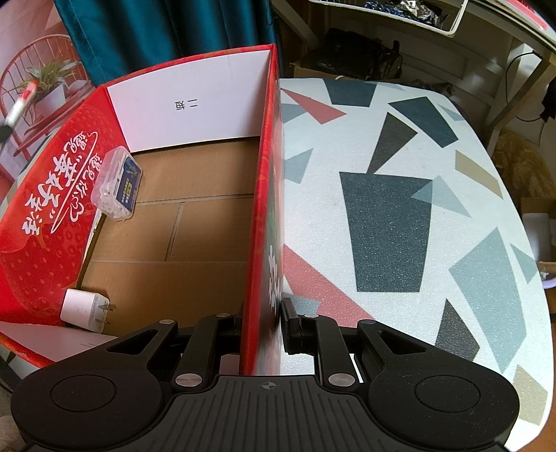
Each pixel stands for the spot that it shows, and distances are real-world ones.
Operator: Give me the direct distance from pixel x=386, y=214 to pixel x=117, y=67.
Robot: 61.3 cm.
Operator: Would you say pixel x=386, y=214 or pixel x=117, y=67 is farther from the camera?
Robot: Pixel x=117, y=67.
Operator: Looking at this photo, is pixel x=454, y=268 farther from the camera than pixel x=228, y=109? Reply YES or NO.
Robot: NO.
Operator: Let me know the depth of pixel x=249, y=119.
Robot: 29.3 cm.
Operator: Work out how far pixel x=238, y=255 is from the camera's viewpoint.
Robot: 24.0 cm.
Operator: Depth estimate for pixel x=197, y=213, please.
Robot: 27.0 cm.
